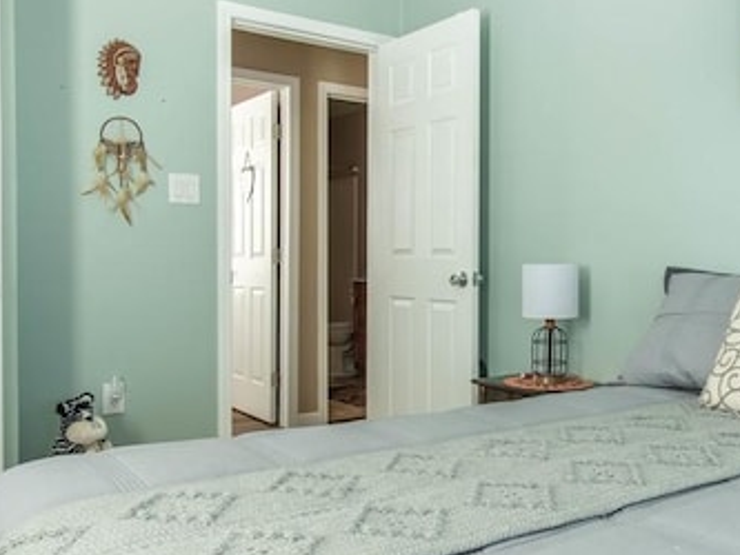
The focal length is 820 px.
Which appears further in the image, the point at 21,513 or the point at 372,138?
the point at 372,138

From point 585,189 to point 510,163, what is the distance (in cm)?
49

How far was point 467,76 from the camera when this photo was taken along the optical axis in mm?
3540

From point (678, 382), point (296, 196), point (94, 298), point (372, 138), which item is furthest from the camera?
point (296, 196)

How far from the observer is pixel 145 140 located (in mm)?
3654

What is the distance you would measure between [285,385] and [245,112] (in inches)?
70.0

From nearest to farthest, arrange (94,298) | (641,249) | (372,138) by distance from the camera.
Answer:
1. (641,249)
2. (94,298)
3. (372,138)

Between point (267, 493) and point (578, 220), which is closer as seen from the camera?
point (267, 493)

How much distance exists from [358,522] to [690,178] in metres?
2.06

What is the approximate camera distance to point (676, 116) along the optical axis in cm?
280

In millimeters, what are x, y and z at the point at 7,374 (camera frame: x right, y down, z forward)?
(-1233, 343, 3033)

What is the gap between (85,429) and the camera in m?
3.28

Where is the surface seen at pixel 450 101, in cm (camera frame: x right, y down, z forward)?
(35, -76, 362)

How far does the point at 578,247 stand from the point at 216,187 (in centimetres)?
161

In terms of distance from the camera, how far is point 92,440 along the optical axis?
3296mm

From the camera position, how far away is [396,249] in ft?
13.0

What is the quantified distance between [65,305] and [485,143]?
6.17 feet

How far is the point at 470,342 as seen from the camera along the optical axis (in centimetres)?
349

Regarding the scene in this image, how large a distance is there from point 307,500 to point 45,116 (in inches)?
104

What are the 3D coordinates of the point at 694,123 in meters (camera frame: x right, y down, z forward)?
(1.10, -0.53, 2.73)

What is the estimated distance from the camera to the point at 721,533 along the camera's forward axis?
1078 millimetres

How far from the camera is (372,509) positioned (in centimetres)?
122
